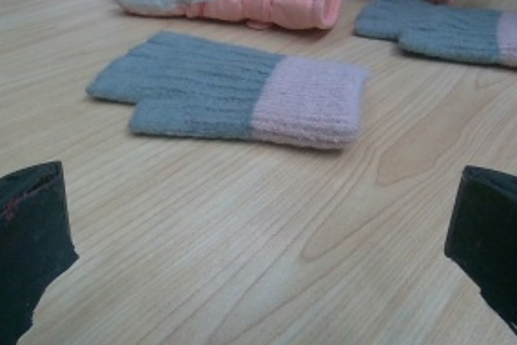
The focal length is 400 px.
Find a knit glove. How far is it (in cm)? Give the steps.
Location: (209, 88)
Edge pixels: (95, 78), (359, 99)
Span in the image = sqrt((359 - 95)^2 + (99 - 78)^2) = 265 px
Actual span ≈ 15.4 cm
Depth = focal length * actual span / span in the image = 400 * 15.4 / 265 = 23.2 cm
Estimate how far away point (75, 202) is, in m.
0.173
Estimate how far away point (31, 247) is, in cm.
8.0
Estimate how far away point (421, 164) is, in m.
0.194
